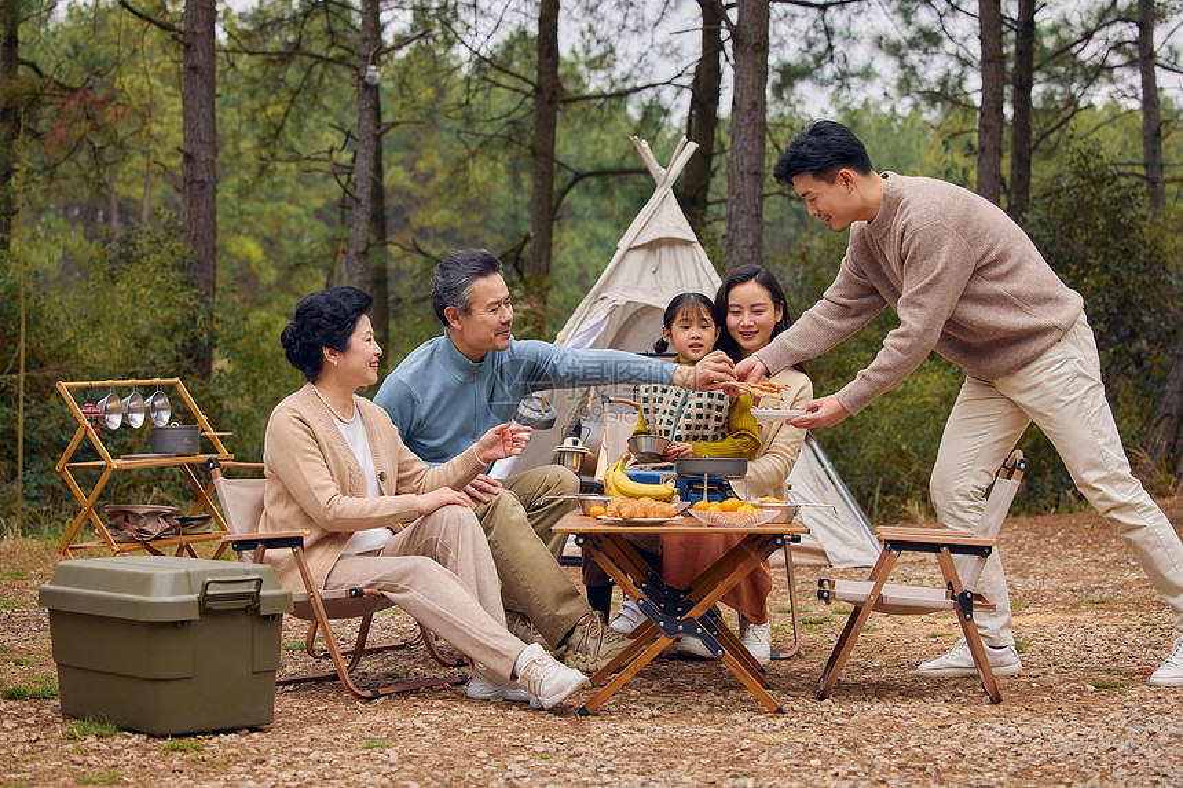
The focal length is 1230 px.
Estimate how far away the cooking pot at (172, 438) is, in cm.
581.2
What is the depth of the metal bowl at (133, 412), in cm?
609.0
